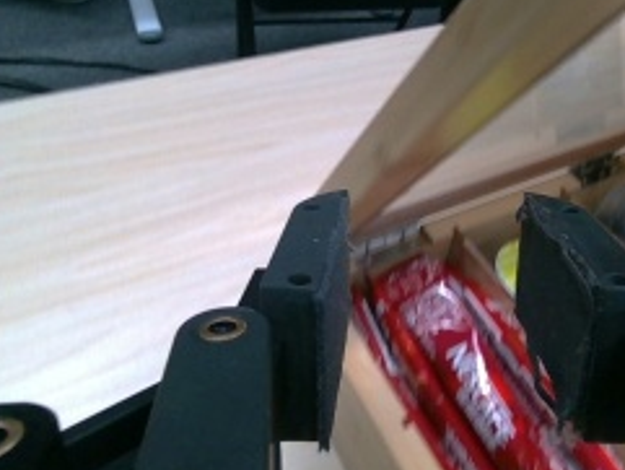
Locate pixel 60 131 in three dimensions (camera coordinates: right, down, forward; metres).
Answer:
(-0.175, -0.074, 0.421)

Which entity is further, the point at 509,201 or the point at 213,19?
the point at 213,19

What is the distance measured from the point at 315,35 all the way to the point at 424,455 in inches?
66.09

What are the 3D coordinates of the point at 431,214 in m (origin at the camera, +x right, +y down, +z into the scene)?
(0.057, -0.010, 0.261)

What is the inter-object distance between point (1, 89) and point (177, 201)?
139.1cm

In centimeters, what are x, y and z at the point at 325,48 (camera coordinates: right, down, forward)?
(1.3, -17.1, 51.2)

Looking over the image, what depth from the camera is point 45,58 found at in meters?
1.64

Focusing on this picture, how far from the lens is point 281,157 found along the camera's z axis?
40.7 centimetres

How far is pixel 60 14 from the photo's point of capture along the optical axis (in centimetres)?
180.0

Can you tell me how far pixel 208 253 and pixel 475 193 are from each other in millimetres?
165

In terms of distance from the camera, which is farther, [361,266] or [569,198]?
[569,198]

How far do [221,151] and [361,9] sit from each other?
84.9 cm

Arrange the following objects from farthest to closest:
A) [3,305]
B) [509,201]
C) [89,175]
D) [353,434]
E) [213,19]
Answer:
[213,19], [89,175], [3,305], [509,201], [353,434]

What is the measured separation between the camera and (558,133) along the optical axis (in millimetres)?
255

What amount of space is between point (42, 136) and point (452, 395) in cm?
34.3

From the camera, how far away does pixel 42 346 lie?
0.31 m

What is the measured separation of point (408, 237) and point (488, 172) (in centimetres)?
4.8

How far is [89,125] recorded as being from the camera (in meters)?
0.43

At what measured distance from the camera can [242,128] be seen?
1.402ft

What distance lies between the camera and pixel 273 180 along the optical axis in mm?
390

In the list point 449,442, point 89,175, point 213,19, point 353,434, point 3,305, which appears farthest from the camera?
point 213,19

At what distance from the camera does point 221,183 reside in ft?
1.27

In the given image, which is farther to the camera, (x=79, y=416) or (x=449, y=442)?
(x=79, y=416)
